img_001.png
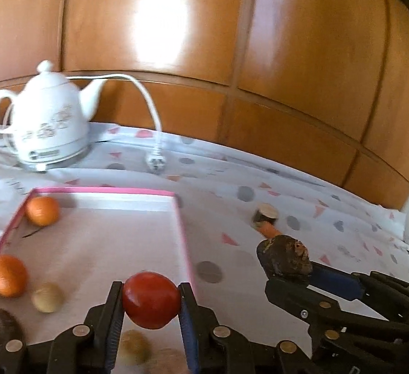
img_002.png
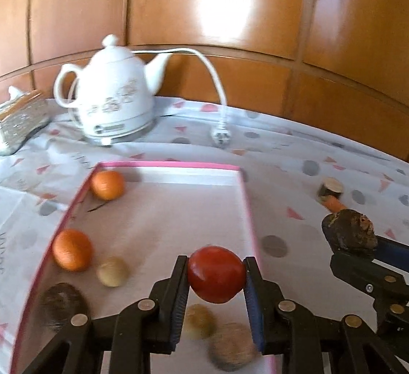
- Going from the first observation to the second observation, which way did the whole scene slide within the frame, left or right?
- Right.
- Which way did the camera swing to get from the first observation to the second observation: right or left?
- Left.
